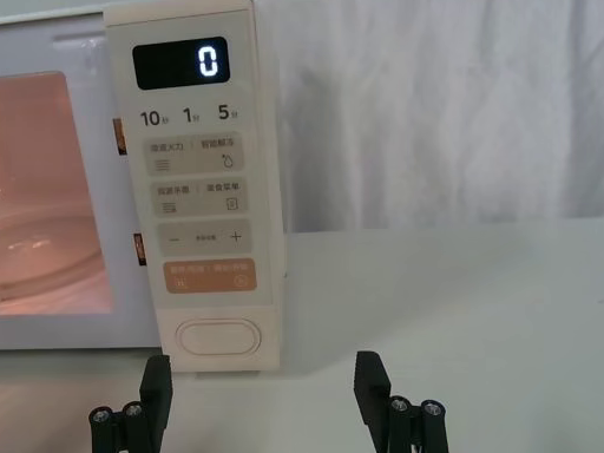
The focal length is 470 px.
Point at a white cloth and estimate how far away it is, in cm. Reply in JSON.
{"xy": [450, 89], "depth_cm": 58.6}
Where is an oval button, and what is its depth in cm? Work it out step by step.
Location: (224, 336)
Edges: (177, 336), (260, 336)
Span in the image = 260 - 177 = 83 px
Real span: about 5.6 cm
Distance = focal length * real span / span in the image = 470 * 5.6 / 83 = 31.7 cm
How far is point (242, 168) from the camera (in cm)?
27.2
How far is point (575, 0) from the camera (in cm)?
53.7
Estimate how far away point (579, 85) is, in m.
0.564
